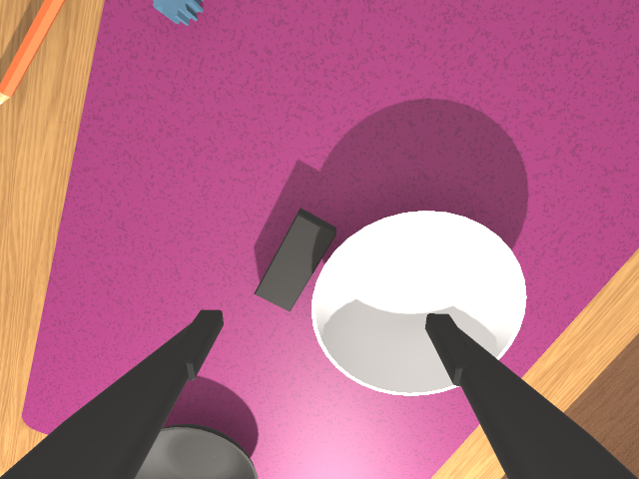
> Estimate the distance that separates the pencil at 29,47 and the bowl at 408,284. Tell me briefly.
Going straight from the pencil at 29,47 to the bowl at 408,284 covers 32.9 cm.
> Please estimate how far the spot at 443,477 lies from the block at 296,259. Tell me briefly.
The distance of the spot at 443,477 from the block at 296,259 is about 30.7 cm.
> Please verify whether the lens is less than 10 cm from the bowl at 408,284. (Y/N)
N
